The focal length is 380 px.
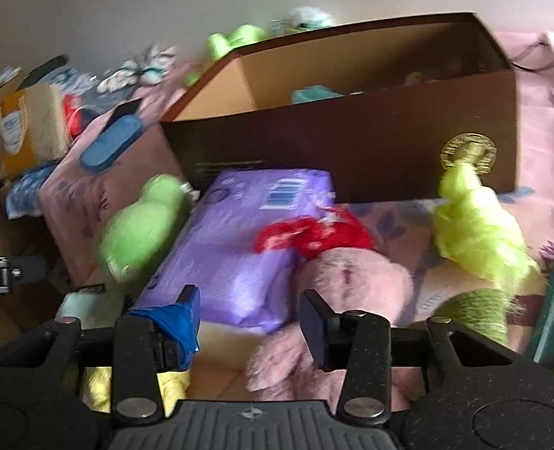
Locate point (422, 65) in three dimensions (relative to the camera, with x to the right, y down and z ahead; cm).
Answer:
(18.5, -19.6, 43.1)

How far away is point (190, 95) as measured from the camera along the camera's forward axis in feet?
1.334

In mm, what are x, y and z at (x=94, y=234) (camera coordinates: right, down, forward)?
(-310, 19, 608)

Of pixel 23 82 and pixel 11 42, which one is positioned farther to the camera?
pixel 11 42

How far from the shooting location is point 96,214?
1.884ft

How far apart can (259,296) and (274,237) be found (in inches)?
1.54

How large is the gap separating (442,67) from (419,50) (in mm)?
37

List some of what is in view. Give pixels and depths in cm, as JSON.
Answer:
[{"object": "red cloth", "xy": [316, 234], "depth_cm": 24.3}, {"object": "brown cardboard box", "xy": [357, 152], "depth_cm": 30.5}, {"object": "pink plush", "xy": [336, 293], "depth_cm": 19.8}, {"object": "yellow-green fluffy toy", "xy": [476, 226], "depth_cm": 22.8}, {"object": "green plush", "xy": [139, 228], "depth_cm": 30.3}, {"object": "purple soft pack", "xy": [243, 236], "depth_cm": 26.1}]

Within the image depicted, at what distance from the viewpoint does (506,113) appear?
9.76 inches

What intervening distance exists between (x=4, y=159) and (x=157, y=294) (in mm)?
836

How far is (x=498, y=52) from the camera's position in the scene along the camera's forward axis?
0.923 feet

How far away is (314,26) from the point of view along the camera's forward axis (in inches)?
25.95

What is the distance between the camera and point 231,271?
0.237 meters

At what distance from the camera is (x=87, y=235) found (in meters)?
0.620

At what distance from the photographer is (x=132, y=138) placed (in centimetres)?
67.3

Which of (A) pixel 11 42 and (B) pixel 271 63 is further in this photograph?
(A) pixel 11 42

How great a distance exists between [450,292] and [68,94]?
38.24 inches
